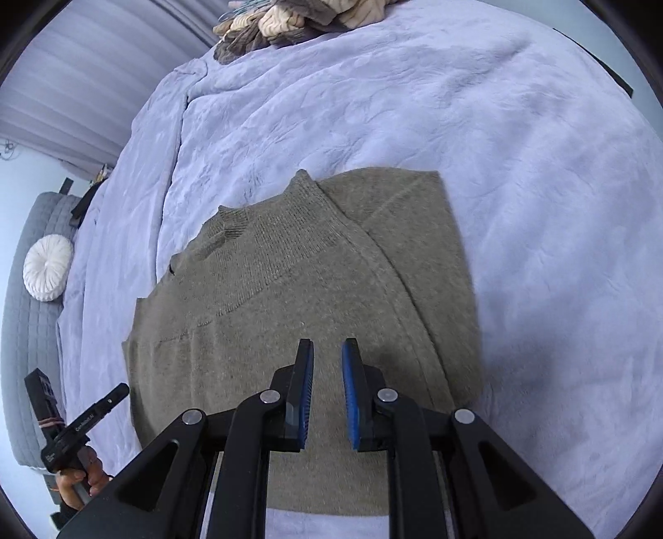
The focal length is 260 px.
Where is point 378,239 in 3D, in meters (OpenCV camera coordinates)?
(0.034, -0.029, 0.165)

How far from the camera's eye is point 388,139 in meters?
0.181

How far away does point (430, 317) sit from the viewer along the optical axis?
0.462 feet

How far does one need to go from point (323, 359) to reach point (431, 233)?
0.352ft

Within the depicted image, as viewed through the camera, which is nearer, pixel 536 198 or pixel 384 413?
pixel 384 413

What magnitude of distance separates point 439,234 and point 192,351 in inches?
9.45

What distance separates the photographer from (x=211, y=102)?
1.235ft

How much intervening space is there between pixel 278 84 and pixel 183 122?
0.290m

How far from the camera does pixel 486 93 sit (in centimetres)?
15.7

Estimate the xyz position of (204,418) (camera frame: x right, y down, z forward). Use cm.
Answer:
(-4.0, 4.4, 6.8)

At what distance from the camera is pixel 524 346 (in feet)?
0.369

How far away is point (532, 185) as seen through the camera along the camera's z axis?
11.8 centimetres

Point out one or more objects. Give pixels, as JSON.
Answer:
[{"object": "round white cushion", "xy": [47, 267]}]

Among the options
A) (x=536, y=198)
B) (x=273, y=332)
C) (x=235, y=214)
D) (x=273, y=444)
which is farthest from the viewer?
(x=235, y=214)

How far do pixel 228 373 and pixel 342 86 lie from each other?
31.9cm

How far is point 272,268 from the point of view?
0.647 feet

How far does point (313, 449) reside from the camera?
14.9 centimetres

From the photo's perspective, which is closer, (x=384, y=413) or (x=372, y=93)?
(x=384, y=413)
